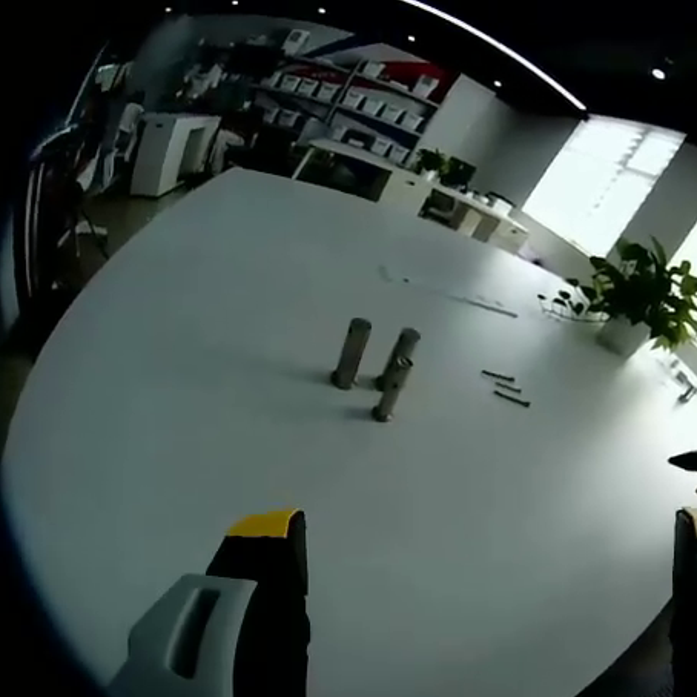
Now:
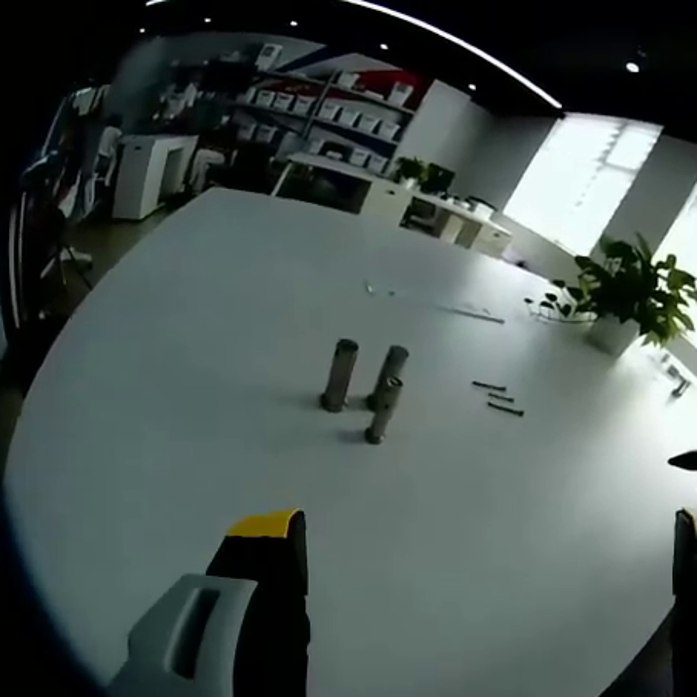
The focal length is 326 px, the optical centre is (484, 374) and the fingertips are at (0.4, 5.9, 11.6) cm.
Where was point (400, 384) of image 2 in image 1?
[410, 364]
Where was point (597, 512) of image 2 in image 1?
[598, 510]
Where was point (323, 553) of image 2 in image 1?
[327, 530]
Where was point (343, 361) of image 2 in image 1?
[355, 339]
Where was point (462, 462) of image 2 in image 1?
[467, 447]
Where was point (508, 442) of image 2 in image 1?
[514, 433]
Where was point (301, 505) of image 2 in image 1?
[302, 501]
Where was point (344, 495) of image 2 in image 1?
[348, 471]
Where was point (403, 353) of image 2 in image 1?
[414, 336]
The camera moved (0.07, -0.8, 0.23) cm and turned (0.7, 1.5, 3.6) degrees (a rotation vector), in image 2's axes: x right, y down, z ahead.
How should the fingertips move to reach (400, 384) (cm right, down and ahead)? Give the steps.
Same point in image 1: (410, 364)
Lens distortion: small
Corrected for the turn = (410, 364) rotated by (-0.7, -1.5, -3.6) degrees = (401, 373)
Parallax in y = 373 - 384 = -11 px
Pixels from centre = 373 - 374 = -1 px
Depth = (focal length · move down - pixels from centre · move ahead) / parallax = (326 · (-0.8) - (-1) · 0.23) / (-11) = (-260.8 - (-0.23)) / (-11) = -260.57 / (-11) = 23.7 cm
Right of the camera ≈ -6.3 cm
Down from the camera ≈ 0.8 cm
Offset = (right, down, depth) - fingertips = (-6.3, 0.8, 23.7) - (0.4, 5.9, 11.6) = (-6.7, -5.1, 12.1) cm
If I closed now, would that point be between the fingertips? no
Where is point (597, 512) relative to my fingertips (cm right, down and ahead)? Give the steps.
Same point in image 1: (598, 510)
Lens distortion: too large to triangulate
Depth by eye ≈ 32.7 cm
Right of the camera ≈ 12.7 cm
Down from the camera ≈ 15.5 cm
Offset = (right, down, depth) - fingertips = (12.7, 15.5, 32.7) - (0.4, 5.9, 11.6) = (12.3, 9.6, 21.1) cm
If I closed now, would that point be between the fingertips? no
